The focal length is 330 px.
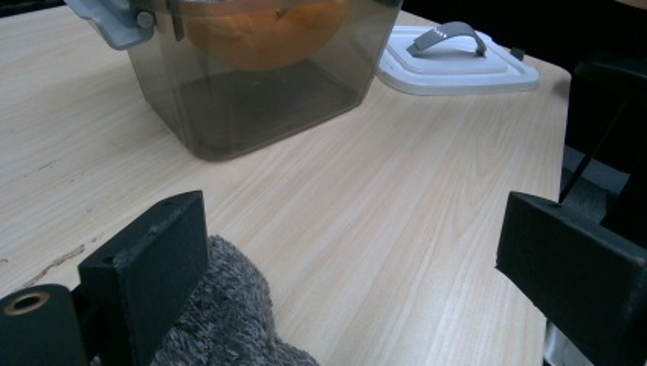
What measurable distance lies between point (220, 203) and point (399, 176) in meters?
0.15

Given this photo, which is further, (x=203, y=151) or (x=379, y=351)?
(x=203, y=151)

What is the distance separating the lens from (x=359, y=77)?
31.4cm

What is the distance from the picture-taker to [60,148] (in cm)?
25.2

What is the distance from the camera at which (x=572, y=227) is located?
72 mm

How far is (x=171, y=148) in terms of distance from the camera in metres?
0.27

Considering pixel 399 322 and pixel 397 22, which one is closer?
pixel 399 322

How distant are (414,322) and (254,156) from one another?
17.4 centimetres

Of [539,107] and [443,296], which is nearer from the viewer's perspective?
[443,296]

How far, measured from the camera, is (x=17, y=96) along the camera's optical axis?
11.29 inches

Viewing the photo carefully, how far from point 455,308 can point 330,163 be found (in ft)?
0.47

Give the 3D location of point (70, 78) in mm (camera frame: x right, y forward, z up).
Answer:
(-243, 316, 101)

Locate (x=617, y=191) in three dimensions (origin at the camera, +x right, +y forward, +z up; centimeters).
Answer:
(117.5, 131.6, -3.2)

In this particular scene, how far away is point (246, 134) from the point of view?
0.26 metres

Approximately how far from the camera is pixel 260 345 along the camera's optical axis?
140 mm

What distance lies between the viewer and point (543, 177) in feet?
1.02

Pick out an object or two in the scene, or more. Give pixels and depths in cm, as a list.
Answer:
- bin (252,98): 23.9 cm
- plush (260,29): 20.3 cm
- sock (220,313): 15.8 cm

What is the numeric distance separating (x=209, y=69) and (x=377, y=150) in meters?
0.16
